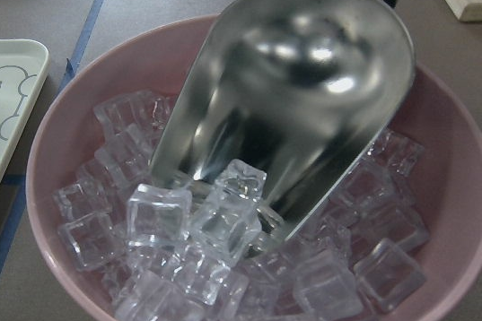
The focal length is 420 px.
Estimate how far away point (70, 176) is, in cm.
21.0
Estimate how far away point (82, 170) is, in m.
0.217
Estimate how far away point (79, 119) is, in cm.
22.1
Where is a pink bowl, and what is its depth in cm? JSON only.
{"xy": [153, 62], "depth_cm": 24.7}
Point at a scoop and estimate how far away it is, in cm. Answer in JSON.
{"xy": [301, 73], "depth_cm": 20.2}
